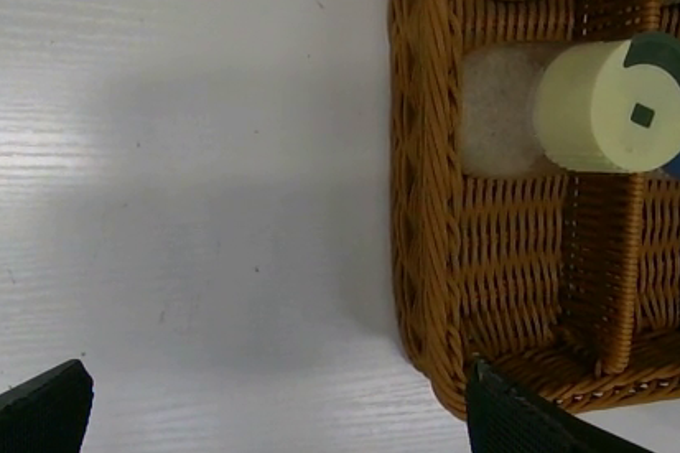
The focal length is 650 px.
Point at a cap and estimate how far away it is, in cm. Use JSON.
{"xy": [616, 102], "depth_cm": 21.7}
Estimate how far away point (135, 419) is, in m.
0.32
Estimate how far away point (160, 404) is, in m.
0.32
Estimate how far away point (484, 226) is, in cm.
33.6
